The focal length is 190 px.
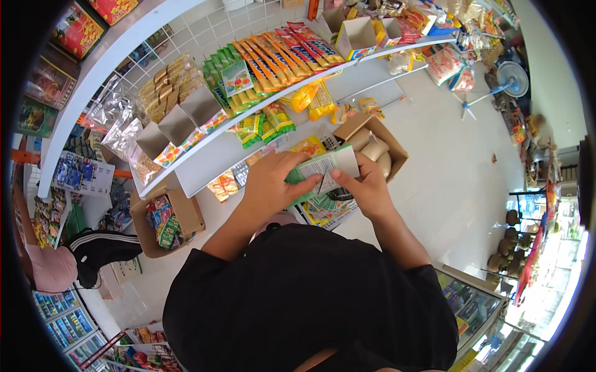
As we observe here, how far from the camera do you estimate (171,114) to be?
37.8cm

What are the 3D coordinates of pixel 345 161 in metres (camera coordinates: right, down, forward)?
(0.067, -0.035, 0.288)

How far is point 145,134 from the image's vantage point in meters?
0.367

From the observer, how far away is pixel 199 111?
44.0cm

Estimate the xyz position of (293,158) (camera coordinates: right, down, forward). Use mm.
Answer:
(-13, -38, 279)

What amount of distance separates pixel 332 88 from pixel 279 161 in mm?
1344

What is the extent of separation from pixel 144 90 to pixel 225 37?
320 mm

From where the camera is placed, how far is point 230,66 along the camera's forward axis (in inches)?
17.89

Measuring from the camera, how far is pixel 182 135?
459 mm

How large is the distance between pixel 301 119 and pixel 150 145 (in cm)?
64.5

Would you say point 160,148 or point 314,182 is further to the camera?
point 160,148

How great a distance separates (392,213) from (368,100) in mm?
1254

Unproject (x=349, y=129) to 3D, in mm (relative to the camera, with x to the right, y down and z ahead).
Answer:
(220, -251, 839)

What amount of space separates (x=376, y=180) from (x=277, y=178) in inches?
5.75

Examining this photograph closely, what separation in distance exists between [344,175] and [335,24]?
1.872ft

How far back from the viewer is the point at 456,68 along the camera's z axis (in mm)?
1268

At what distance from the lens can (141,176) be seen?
435mm

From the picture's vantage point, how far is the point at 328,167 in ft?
0.943

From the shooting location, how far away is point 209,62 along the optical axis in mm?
473
